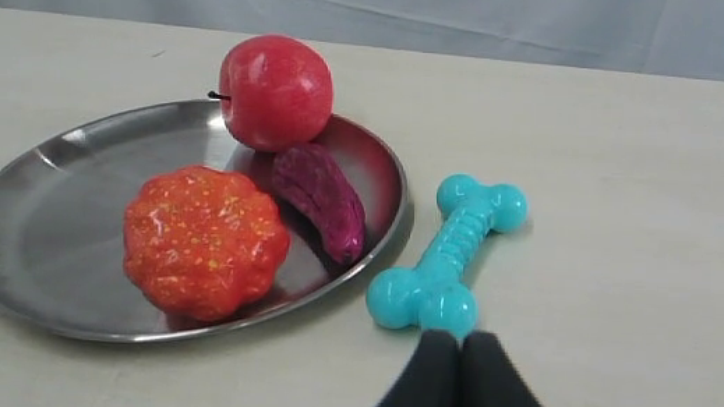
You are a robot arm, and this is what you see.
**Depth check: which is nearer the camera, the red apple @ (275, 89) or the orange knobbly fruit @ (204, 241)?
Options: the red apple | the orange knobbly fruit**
the orange knobbly fruit

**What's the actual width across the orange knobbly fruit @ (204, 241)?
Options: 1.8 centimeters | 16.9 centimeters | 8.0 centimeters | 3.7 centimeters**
8.0 centimeters

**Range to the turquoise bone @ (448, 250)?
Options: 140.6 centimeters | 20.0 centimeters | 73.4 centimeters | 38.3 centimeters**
38.3 centimeters

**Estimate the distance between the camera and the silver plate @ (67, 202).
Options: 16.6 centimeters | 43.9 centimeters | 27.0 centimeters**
43.9 centimeters

